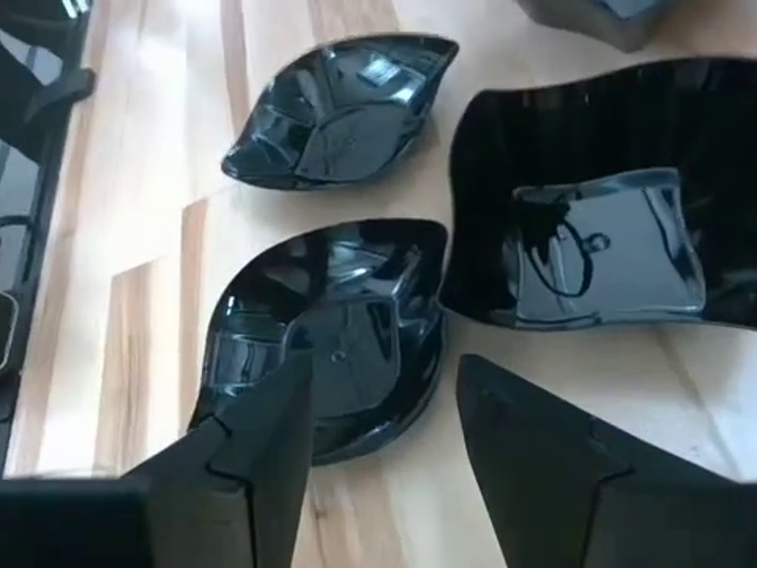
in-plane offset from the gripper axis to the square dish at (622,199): right 8.4 cm; up 2.3 cm
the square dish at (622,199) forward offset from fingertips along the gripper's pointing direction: 7.3 cm
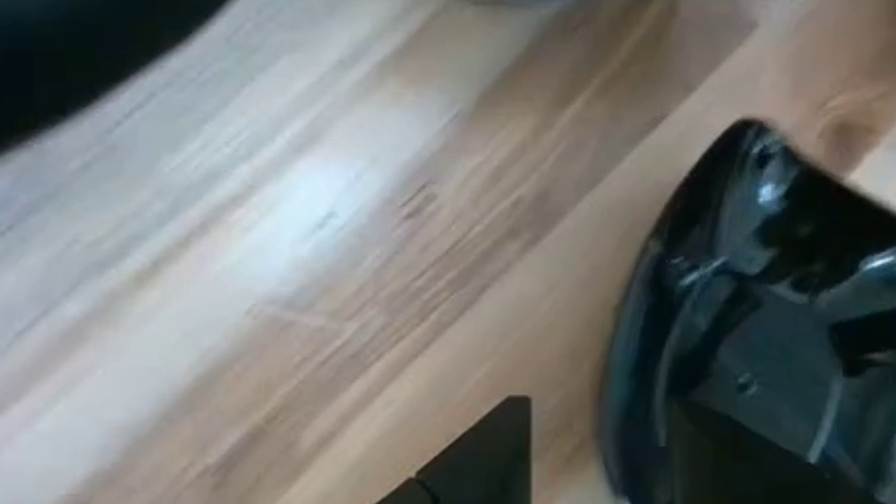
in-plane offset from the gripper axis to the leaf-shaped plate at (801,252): right 4.4 cm; up 2.2 cm
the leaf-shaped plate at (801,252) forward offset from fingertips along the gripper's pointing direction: 3.6 cm
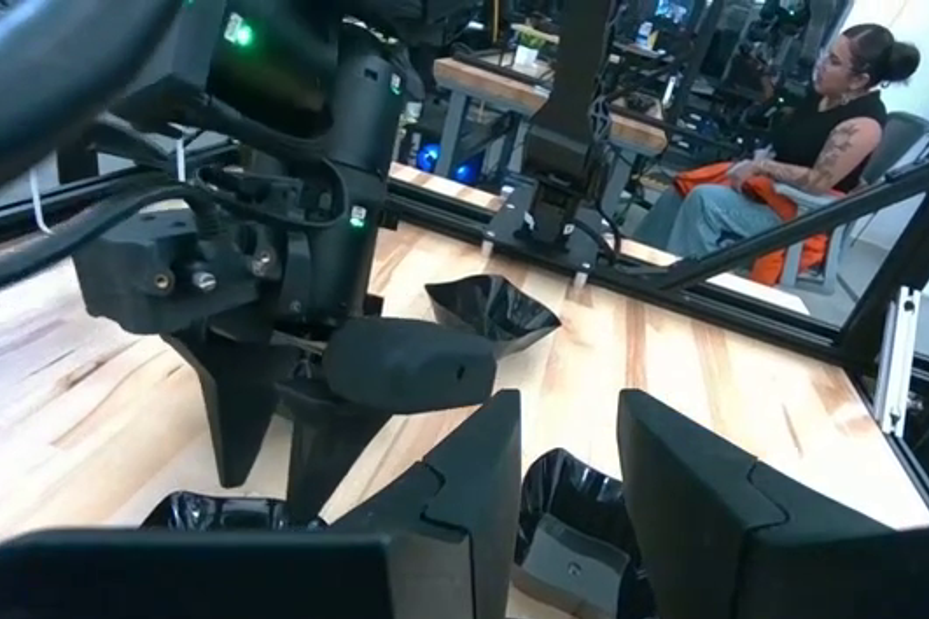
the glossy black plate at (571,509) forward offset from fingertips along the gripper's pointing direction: 16.5 cm
